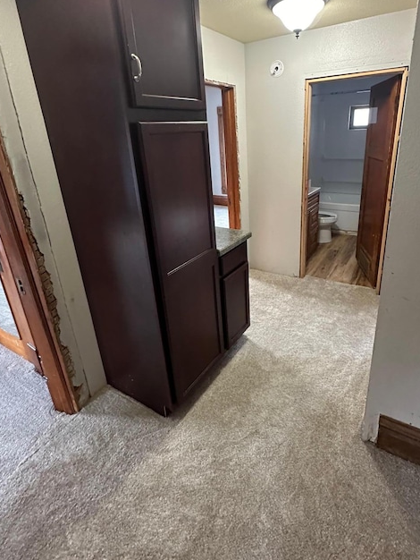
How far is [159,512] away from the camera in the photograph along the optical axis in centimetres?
147

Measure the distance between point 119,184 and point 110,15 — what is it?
61 centimetres

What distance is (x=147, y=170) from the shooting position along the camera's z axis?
4.04ft

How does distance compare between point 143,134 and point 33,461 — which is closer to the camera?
point 143,134

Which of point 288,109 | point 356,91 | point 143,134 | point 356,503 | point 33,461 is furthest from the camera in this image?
point 356,91

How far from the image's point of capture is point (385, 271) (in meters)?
1.23

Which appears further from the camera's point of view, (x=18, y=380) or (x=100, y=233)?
(x=18, y=380)

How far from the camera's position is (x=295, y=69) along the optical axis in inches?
94.4

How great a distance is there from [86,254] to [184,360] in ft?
2.60

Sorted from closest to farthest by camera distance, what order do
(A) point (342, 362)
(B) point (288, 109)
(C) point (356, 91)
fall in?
(A) point (342, 362)
(B) point (288, 109)
(C) point (356, 91)

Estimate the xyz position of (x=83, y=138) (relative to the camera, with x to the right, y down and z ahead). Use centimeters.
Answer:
(-55, -63, 131)

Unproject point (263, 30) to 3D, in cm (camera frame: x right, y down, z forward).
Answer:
(44, -207, 220)

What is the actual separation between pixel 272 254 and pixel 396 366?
2.11m

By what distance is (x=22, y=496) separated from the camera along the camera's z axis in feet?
5.26

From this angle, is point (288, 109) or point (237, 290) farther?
point (288, 109)

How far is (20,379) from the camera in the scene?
2.28 meters

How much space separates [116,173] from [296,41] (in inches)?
87.1

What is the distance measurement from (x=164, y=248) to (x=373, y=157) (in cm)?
249

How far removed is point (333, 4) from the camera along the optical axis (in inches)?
68.4

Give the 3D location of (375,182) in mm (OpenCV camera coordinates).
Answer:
(1607, -948, 2669)

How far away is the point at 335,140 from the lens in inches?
170

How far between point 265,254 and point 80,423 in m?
2.31

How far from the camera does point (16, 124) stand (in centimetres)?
135
